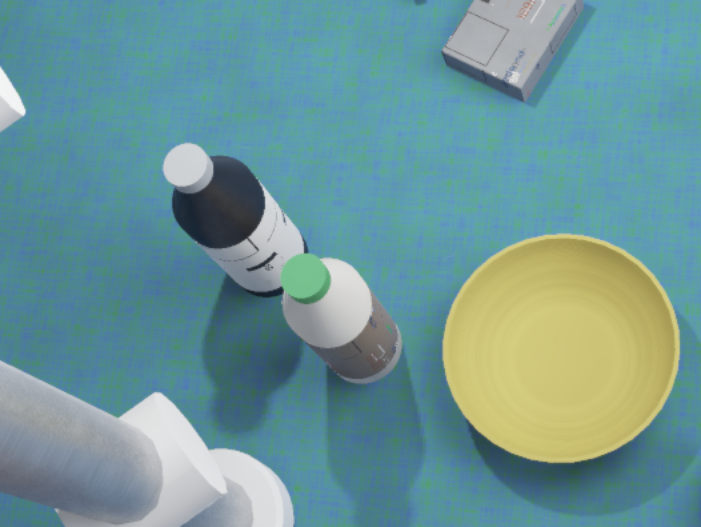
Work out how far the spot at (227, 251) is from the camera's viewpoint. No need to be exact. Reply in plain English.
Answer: It's 99 centimetres away.
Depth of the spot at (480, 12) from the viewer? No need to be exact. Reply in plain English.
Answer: It's roughly 109 centimetres from the lens.
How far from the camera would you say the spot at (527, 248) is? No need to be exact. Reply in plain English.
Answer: That's 101 centimetres.
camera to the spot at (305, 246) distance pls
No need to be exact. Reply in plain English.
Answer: I'd estimate 109 centimetres.
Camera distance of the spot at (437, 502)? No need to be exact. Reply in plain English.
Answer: About 101 centimetres from the camera.
